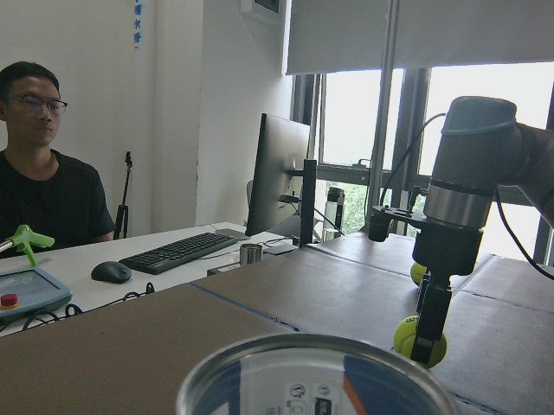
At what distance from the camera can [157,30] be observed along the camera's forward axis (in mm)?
2460

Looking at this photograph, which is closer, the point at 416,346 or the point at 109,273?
the point at 416,346

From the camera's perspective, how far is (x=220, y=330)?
1.972 ft

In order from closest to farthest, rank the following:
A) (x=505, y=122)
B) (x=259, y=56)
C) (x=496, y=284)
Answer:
(x=505, y=122)
(x=496, y=284)
(x=259, y=56)

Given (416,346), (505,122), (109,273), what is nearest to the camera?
(505,122)

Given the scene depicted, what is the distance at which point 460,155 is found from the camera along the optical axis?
0.440m

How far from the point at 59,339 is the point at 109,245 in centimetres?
84.2

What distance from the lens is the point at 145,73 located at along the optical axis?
2474 mm

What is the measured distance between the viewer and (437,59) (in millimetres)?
2282

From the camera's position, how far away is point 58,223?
1.328 metres

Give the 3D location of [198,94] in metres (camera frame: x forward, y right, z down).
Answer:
(2.344, -0.459, -0.671)

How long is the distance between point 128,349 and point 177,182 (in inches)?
81.43

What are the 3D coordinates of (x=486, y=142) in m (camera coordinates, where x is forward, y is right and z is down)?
(0.429, 0.222, -0.072)

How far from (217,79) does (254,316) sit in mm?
2050

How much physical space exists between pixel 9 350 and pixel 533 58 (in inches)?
95.44

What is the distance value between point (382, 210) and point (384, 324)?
0.258m

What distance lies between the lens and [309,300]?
2.420ft

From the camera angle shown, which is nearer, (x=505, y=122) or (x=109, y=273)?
(x=505, y=122)

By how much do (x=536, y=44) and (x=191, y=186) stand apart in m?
1.999

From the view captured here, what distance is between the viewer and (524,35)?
203.6 cm

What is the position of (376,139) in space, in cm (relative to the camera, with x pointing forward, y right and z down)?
(132.7, 32.8, -23.2)

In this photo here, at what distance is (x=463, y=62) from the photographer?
2.211 m
